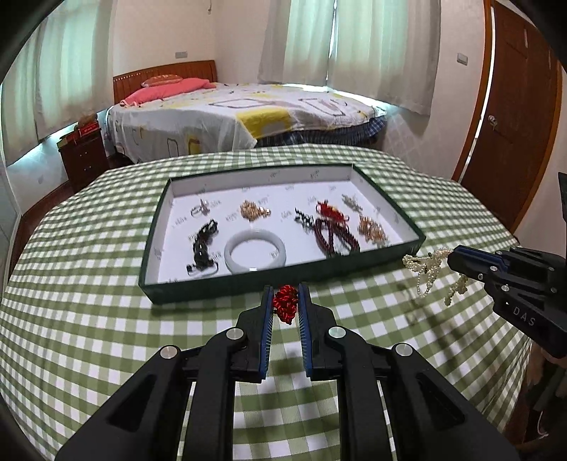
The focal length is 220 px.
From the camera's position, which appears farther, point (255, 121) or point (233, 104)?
point (233, 104)

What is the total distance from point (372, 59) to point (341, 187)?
155.9 centimetres

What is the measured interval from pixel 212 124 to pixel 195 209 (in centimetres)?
41.9

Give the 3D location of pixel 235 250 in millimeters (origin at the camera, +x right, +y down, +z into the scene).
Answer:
(-60, 15, 248)

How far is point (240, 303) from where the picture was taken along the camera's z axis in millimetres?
200

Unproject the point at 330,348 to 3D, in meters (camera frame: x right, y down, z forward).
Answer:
(0.016, 0.040, 0.071)

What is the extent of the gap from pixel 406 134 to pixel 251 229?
68.15 inches

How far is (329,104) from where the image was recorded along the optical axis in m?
1.055

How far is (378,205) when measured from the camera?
0.329 meters

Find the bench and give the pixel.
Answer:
[106, 337]

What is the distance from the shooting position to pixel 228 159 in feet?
1.496

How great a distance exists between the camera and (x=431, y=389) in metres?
0.043

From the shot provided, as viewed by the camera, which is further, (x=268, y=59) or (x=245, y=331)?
(x=268, y=59)

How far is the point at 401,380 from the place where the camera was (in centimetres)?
4.9

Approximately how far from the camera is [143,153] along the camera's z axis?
1.003 metres

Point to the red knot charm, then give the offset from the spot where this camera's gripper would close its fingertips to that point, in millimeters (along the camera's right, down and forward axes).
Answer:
[285,300], offset (0, 0, -15)

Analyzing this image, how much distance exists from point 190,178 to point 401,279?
33.6cm

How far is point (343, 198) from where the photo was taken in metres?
0.350

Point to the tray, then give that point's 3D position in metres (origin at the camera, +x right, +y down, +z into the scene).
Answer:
(248, 284), at (-0.035, 0.043, 0.196)

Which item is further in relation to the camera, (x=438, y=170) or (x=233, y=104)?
(x=438, y=170)
